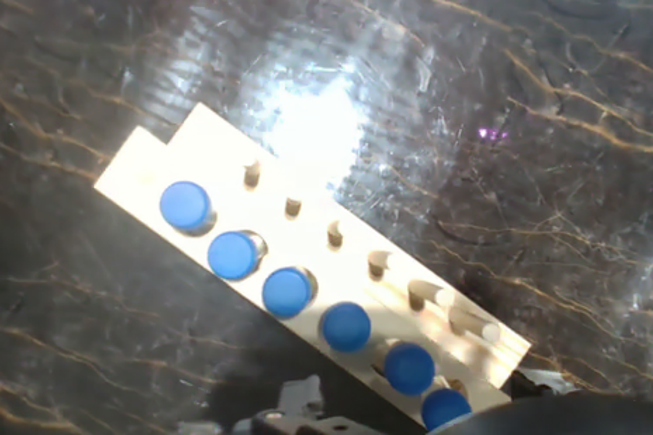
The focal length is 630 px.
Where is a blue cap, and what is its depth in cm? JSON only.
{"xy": [344, 317], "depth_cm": 26.6}
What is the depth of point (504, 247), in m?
0.38
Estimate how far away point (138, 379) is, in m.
0.38
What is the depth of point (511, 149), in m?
0.38
